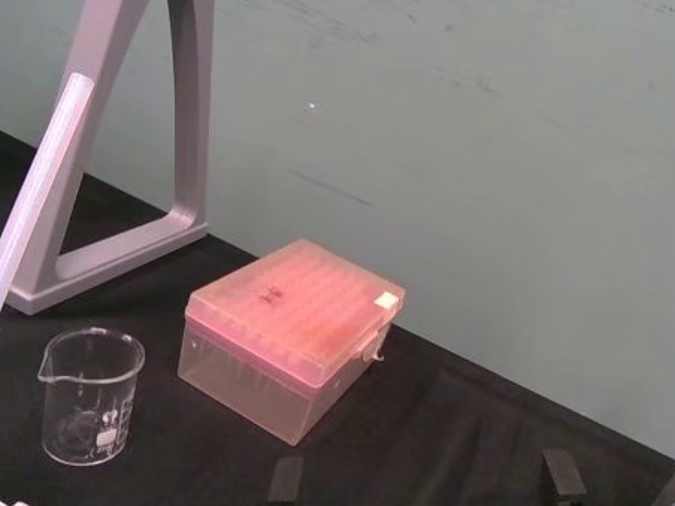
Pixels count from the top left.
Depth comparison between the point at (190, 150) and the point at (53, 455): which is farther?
the point at (190, 150)
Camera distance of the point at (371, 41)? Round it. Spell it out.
sixty-six centimetres
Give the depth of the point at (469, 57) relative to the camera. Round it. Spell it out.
sixty-three centimetres
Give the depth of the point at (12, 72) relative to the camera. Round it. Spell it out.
eighty-eight centimetres
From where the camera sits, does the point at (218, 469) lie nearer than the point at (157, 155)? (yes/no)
yes
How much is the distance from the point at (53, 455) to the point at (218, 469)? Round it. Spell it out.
seven centimetres
